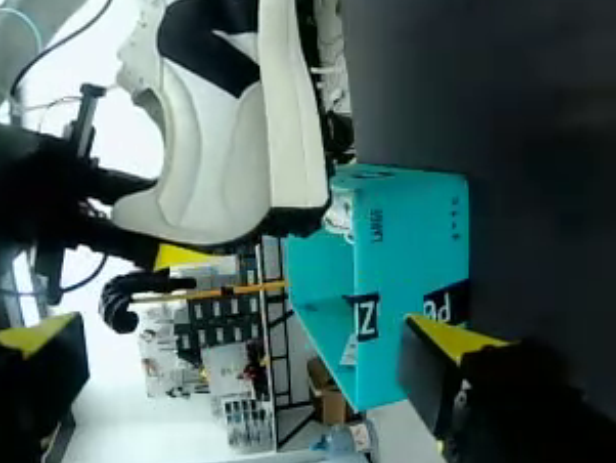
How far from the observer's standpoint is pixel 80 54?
2.745 m

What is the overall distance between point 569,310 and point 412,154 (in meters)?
0.351

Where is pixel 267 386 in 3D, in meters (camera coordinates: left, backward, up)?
(0.282, -3.208, -1.210)

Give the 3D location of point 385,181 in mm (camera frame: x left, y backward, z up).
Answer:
(-97, -526, 60)

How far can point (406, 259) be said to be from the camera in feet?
1.623

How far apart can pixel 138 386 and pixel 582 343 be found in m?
3.833

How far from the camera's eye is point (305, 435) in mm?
3354

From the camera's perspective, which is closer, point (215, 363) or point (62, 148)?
point (62, 148)

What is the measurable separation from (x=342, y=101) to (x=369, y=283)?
2.640m

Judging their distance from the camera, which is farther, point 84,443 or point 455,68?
point 84,443

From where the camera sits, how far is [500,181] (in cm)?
44.4

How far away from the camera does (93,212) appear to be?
0.769 feet

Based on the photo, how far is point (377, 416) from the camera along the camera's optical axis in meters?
2.956

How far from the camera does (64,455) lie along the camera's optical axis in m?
2.948

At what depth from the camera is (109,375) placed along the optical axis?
11.249 ft

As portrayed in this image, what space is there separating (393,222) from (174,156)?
0.310 meters

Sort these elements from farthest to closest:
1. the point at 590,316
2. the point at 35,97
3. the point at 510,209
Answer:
the point at 35,97 > the point at 510,209 > the point at 590,316

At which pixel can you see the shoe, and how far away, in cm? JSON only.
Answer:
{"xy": [230, 80], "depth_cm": 22.4}
